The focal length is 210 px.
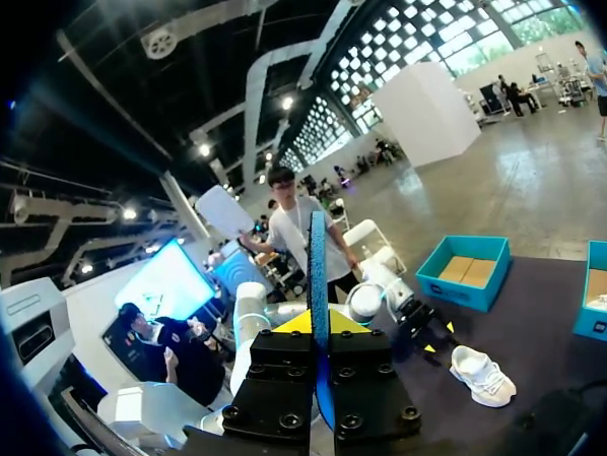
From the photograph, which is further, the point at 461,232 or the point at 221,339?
the point at 221,339

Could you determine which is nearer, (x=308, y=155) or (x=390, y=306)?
(x=390, y=306)

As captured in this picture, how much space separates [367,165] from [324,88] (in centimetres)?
343.9

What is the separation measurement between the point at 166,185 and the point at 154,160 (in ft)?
3.084

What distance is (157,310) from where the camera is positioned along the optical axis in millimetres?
1629

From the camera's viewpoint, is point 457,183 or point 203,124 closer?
point 457,183

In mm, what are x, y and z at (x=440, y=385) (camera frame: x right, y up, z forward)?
(438, -527, 454)

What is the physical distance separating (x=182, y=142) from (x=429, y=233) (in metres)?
6.842

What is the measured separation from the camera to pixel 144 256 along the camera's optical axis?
242.82 inches

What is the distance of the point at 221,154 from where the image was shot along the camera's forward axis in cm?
714.0

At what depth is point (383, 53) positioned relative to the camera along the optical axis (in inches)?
187.98

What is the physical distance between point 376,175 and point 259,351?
7.597 metres

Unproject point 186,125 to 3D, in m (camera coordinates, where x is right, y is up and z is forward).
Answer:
(-3.457, 2.943, 5.009)

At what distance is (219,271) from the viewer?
10.346 feet

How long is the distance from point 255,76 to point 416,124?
15.650ft

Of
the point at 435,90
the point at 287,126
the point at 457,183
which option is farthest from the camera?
the point at 287,126

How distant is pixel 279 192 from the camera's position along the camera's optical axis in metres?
1.551

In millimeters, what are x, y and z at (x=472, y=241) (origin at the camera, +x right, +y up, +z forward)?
(796, -60, 780)

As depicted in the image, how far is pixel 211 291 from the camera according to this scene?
6.033 feet

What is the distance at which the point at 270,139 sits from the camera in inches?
301.54

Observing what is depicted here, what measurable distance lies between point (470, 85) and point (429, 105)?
9.583 ft

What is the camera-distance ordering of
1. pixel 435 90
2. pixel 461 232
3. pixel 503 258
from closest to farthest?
pixel 503 258 < pixel 461 232 < pixel 435 90

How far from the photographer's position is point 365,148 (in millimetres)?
7330
